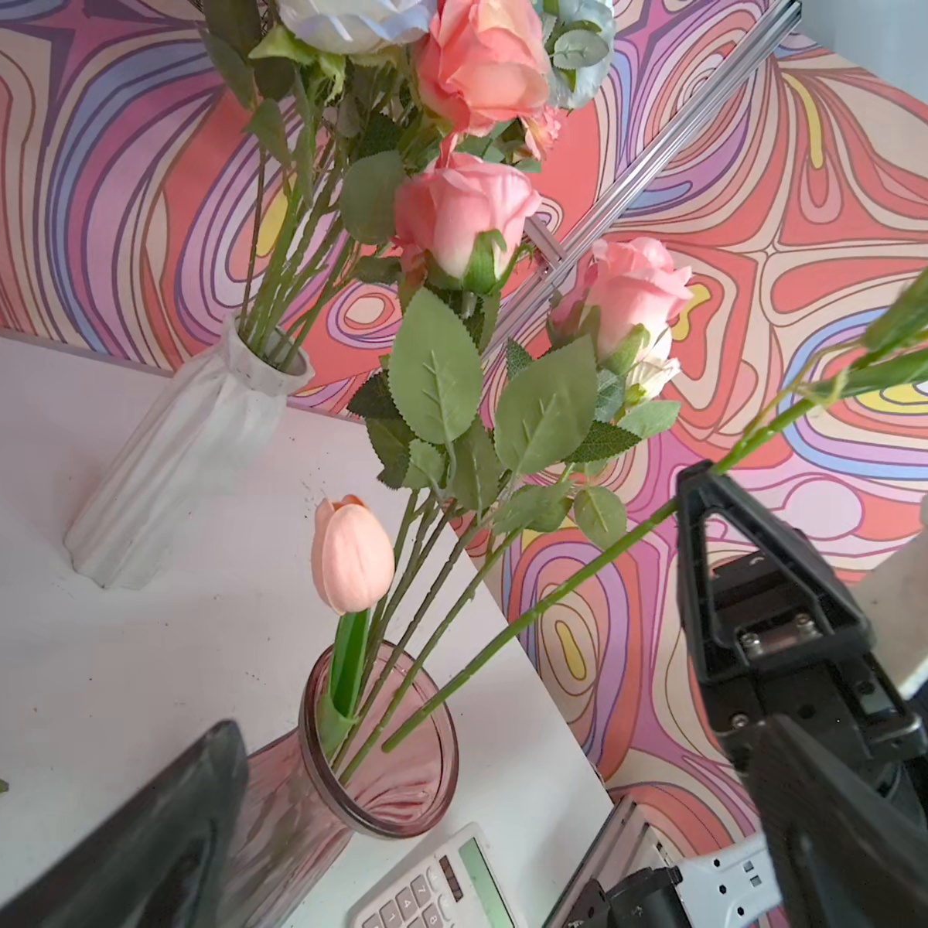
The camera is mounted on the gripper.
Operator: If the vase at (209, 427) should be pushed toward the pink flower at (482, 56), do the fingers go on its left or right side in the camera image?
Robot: Left.
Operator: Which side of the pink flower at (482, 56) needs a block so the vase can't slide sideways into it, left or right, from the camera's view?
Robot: Left.
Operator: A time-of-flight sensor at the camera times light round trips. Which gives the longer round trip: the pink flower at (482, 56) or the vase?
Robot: The vase.
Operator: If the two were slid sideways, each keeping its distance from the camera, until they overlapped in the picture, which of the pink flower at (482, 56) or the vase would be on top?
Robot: The pink flower.
